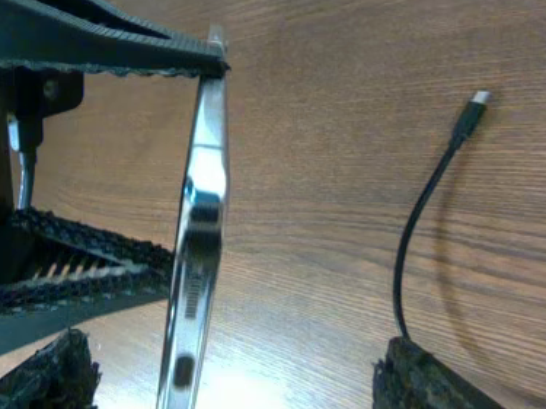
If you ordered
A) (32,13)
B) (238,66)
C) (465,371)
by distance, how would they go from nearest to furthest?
(32,13) → (465,371) → (238,66)

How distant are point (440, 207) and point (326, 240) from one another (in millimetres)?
74

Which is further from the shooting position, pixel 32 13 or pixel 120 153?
pixel 120 153

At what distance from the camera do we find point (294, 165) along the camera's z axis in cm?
33.0

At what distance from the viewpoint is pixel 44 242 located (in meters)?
0.172

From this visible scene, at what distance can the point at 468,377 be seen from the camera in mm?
241

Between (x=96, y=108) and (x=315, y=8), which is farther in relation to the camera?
(x=96, y=108)

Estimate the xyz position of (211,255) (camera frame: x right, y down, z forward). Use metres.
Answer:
(-0.012, 0.010, 0.093)

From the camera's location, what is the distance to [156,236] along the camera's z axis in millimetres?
424

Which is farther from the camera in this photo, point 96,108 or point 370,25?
point 96,108

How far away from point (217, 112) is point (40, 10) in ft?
0.149

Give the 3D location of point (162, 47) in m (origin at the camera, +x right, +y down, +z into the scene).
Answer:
(-0.028, -0.039, 0.114)

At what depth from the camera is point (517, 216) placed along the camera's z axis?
0.772 ft

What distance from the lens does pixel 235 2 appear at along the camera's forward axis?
0.398 metres

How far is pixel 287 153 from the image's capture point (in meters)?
0.336

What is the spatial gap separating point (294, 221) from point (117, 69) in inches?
8.76

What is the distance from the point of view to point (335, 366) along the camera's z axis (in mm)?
289

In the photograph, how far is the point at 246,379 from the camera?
1.095 ft

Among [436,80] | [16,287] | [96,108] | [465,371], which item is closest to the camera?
[16,287]

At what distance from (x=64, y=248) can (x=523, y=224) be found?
206 mm

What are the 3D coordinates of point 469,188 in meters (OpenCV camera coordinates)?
(0.101, -0.009, 0.251)

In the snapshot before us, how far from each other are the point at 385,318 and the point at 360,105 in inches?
5.11

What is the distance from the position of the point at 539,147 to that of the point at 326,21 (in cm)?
16.6
